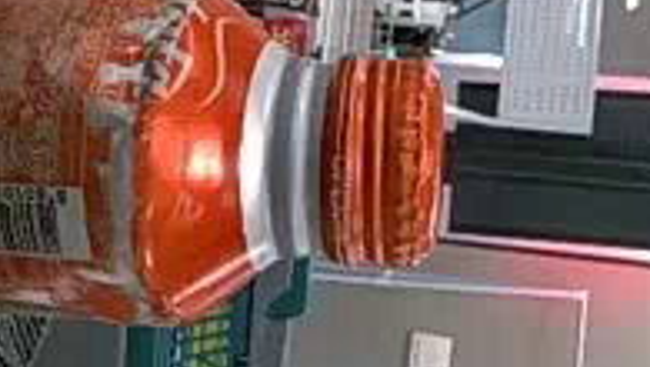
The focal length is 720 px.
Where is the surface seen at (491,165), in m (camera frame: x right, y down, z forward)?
(0.345, -0.039, 1.505)

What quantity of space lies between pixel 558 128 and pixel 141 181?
4.909 feet

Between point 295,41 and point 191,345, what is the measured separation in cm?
109.6

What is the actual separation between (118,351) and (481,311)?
2.12m

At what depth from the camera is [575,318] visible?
2.23 meters

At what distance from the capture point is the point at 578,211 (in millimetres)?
1546

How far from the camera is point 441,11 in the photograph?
26.747 ft

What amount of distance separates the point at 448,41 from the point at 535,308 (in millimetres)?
6301

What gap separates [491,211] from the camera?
1.59 meters

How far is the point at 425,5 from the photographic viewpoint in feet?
26.76

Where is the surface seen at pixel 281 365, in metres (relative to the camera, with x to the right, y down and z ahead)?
(-0.033, 0.136, 0.552)

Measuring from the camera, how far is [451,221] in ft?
5.36

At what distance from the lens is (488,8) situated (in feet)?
26.55

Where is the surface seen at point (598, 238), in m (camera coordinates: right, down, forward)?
(0.592, 0.118, 1.582)

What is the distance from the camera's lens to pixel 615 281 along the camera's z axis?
2211 mm

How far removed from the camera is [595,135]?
1515 millimetres
